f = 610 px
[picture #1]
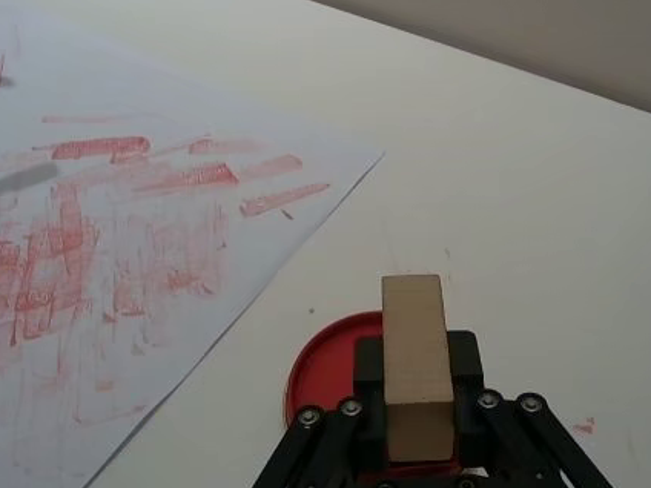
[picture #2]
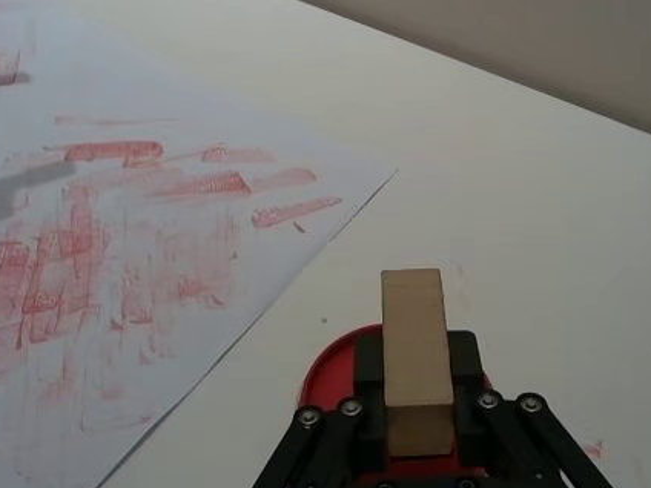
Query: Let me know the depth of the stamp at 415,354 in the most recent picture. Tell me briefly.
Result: It's 155 mm away.
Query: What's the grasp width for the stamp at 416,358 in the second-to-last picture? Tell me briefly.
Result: I'd estimate 17 mm.
